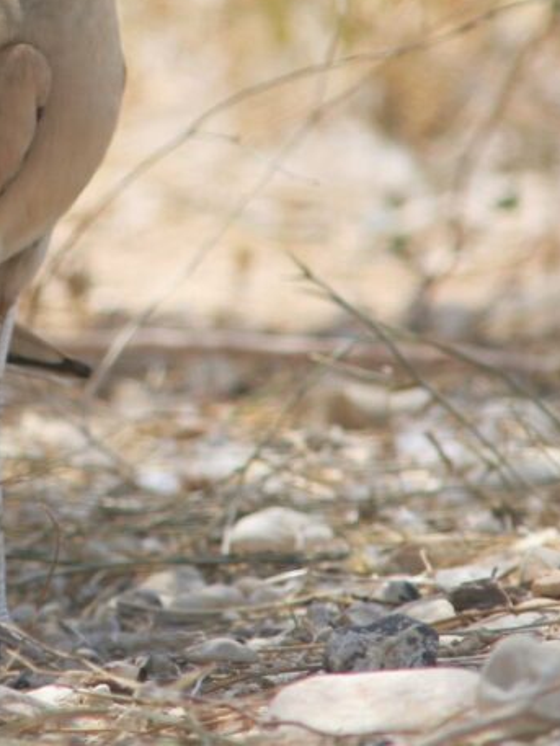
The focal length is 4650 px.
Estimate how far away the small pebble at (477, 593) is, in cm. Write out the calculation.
Endpoints: (447, 600), (505, 591)
Actual size ≈ 9.4 cm
Apparent size = √((505 - 447)² + (600 - 591)²) = 59 px
Distance from the camera = focal length × actual size / apparent size = 4650 × 9.4 / 59 = 740.8 cm
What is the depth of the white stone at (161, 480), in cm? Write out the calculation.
Endpoints: (134, 474), (182, 486)
Actual size ≈ 10.3 cm
Apparent size = √((182 - 134)² + (486 - 474)²) = 49 px
Distance from the camera = focal length × actual size / apparent size = 4650 × 10.3 / 49 = 977.4 cm
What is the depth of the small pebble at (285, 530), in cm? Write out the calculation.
Endpoints: (223, 534), (333, 533)
Actual size ≈ 20.7 cm
Apparent size = √((333 - 223)² + (534 - 533)²) = 110 px
Distance from the camera = focal length × actual size / apparent size = 4650 × 20.7 / 110 = 875.0 cm
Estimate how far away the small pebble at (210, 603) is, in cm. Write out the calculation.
Endpoints: (164, 603), (247, 603)
Actual size ≈ 14.3 cm
Apparent size = 247 - 164 = 83 px
Distance from the camera = focal length × actual size / apparent size = 4650 × 14.3 / 83 = 801.1 cm
